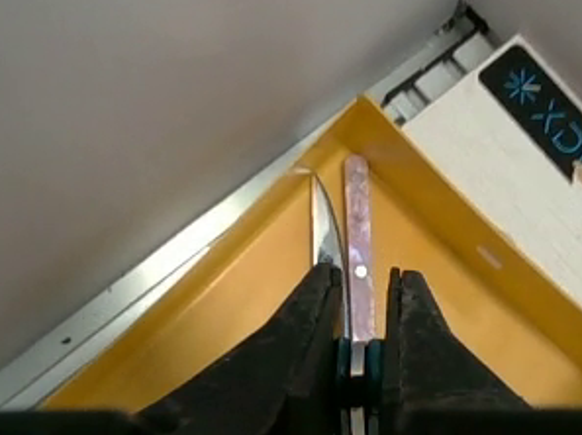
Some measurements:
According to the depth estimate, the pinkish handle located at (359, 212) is 15.1 inches from the camera.
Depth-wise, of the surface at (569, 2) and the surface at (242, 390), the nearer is the surface at (242, 390).
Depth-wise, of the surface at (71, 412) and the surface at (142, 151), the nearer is the surface at (71, 412).
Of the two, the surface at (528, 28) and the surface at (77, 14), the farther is the surface at (528, 28).
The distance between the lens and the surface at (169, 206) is 14.6 inches.
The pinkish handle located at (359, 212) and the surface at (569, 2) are 5.8 inches apart.
